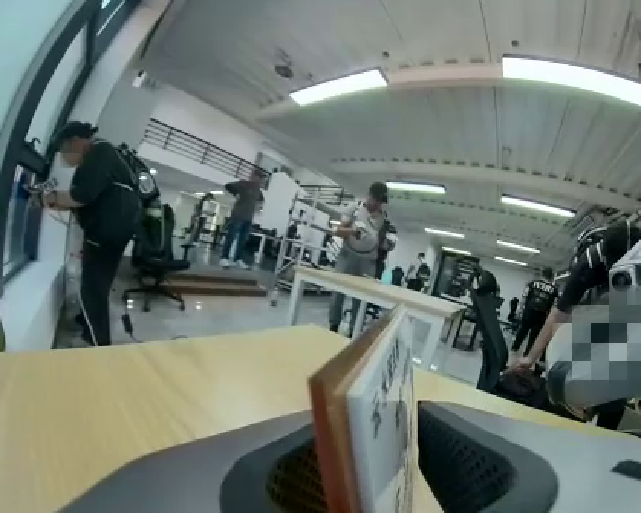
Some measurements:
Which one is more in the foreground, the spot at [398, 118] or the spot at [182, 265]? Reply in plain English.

Closer: the spot at [182, 265]

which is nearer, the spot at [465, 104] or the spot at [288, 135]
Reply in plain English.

The spot at [465, 104], I think.

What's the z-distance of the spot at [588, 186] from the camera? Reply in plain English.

I'd say 1.83 meters.

